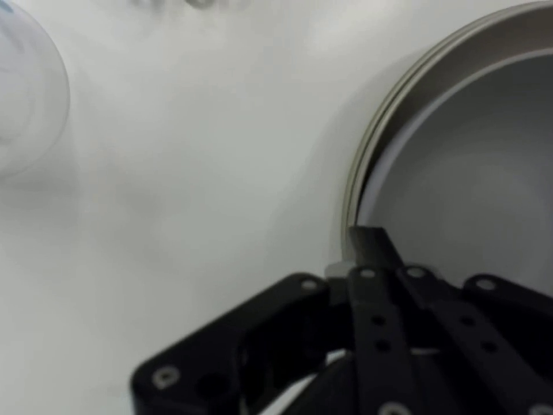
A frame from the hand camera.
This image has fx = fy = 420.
- how far is the point at (545, 197) from the point at (180, 386) in real life
- ~25.2 centimeters
- So how far away from us is the point at (258, 188) in this picture?
- ~24.3 centimeters
- What's the range from the camera to the point at (348, 31)?
- ~23.0 centimeters
- Quick one: depth of the point at (545, 197)?
- ~25.2 centimeters
- Quick one: depth of the point at (136, 248)?
- ~24.3 centimeters
- Is the gap between the camera and the point at (180, 386) smaller than 20 centimeters?
- yes
- I'm wondering how far the point at (92, 253) is from the point at (348, 31).
- ~18.7 centimeters
